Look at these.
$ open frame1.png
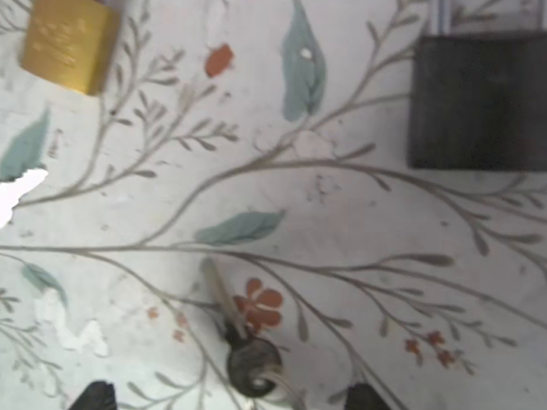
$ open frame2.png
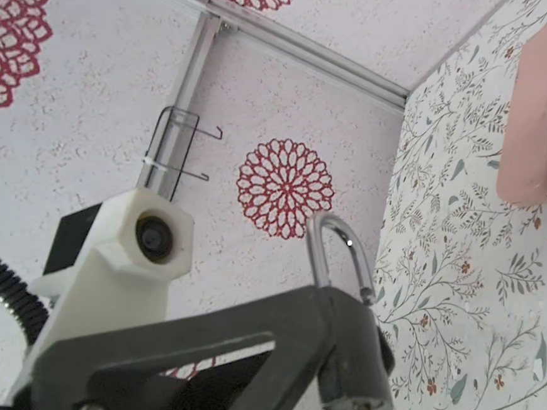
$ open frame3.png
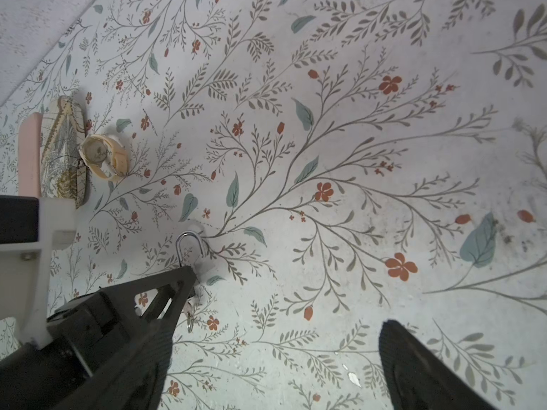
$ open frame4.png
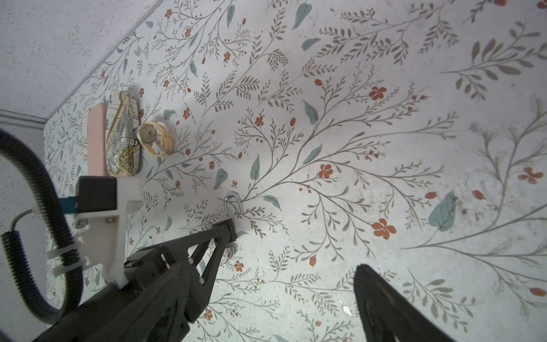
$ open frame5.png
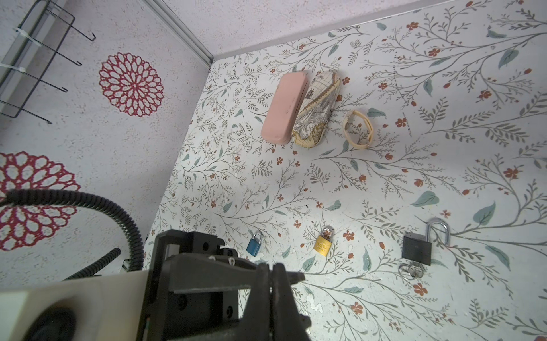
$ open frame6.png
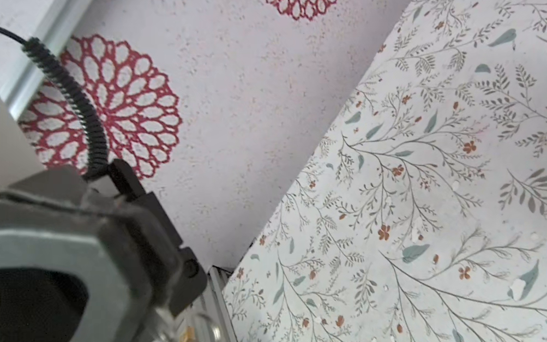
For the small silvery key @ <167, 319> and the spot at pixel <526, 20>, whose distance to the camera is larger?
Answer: The spot at pixel <526, 20>.
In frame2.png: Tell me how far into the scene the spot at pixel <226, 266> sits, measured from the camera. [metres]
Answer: Approximately 0.728 meters.
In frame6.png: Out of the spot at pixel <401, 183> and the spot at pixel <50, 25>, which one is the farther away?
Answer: The spot at pixel <50, 25>.
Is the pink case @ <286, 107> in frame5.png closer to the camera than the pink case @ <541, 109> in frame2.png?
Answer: Nope.
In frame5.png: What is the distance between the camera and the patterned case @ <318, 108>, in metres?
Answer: Approximately 0.379 meters.
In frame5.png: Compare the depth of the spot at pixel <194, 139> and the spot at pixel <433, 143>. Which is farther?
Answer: The spot at pixel <194, 139>.
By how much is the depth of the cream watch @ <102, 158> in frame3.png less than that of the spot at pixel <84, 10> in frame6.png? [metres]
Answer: 0.174 meters.
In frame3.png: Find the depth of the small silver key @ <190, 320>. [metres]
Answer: Approximately 0.257 meters.
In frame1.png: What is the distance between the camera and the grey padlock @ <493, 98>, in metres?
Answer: Approximately 0.090 meters.
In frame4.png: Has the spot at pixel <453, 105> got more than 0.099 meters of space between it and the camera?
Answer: Yep.
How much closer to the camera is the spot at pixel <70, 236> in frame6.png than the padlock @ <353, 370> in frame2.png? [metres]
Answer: 0.023 meters.
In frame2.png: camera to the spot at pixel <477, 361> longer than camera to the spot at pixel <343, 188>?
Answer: Nope.
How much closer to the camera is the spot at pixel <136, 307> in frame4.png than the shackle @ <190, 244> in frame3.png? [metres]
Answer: 0.194 meters.
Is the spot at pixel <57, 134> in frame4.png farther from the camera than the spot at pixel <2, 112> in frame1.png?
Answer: Yep.
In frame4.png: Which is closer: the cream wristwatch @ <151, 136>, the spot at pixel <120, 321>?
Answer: The spot at pixel <120, 321>.
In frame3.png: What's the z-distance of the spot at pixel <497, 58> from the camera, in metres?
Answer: Approximately 0.150 meters.
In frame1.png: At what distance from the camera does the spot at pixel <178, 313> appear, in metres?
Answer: Approximately 0.123 meters.
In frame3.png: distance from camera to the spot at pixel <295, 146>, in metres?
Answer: Approximately 0.210 meters.
